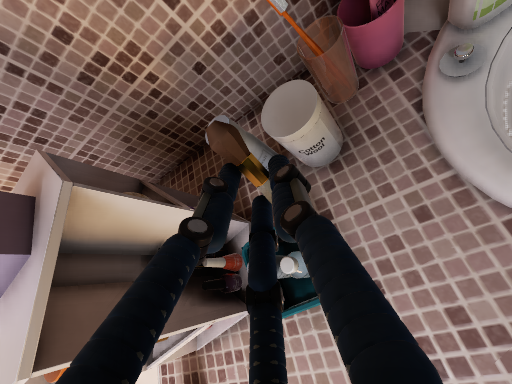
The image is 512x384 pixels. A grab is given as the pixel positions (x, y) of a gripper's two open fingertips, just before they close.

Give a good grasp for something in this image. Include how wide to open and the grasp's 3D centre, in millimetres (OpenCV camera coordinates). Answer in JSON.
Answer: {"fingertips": [[273, 142], [323, 95]], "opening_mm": 90, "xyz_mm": [57, -99, 318]}

